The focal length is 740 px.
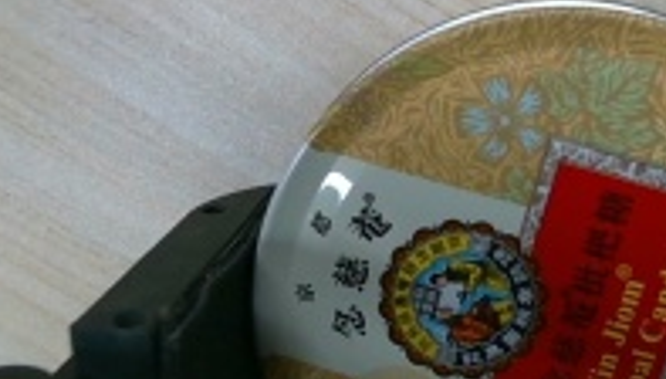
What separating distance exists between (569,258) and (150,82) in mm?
66

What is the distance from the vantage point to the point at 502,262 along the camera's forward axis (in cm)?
6.9

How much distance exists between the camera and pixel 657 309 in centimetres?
6.6

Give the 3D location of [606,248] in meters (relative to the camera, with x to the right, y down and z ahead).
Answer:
(0.026, 0.006, 0.066)

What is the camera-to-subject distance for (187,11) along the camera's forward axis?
10.4cm

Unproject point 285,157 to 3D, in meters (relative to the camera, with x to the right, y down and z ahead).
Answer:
(-0.006, -0.004, 0.106)

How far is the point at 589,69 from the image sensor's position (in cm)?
6.4

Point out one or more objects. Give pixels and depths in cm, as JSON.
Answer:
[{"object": "round gold candy tin", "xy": [512, 140], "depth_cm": 6.6}]

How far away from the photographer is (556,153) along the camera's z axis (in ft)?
0.215

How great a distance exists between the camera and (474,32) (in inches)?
2.62

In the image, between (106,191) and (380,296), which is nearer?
(380,296)

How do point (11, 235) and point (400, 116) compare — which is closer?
point (400, 116)

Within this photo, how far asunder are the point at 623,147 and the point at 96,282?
83 millimetres

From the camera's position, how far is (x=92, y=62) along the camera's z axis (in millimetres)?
109

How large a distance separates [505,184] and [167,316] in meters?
0.032

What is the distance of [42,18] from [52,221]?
2.9 cm

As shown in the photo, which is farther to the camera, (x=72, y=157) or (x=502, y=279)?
(x=72, y=157)

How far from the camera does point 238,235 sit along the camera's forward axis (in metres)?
0.082
